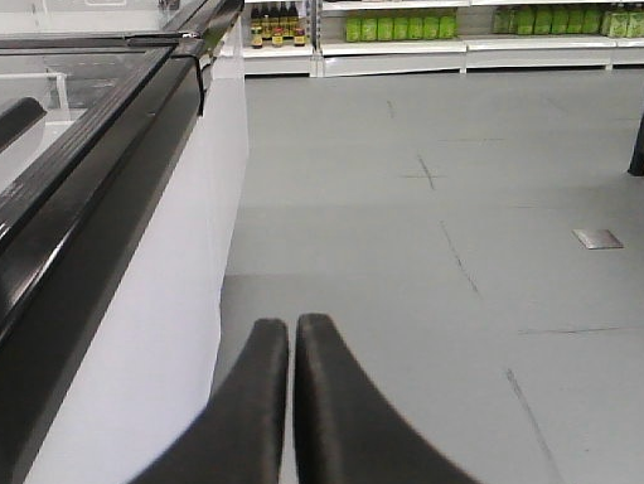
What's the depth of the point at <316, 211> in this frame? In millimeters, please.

~2260 millimeters.

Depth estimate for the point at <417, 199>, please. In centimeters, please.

~234.0 centimeters.

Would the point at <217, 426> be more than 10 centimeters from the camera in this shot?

Nope.

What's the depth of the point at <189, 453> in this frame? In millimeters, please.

~74 millimeters.

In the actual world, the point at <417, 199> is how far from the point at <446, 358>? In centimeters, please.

~88.9 centimeters.

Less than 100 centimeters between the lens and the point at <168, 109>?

Yep.

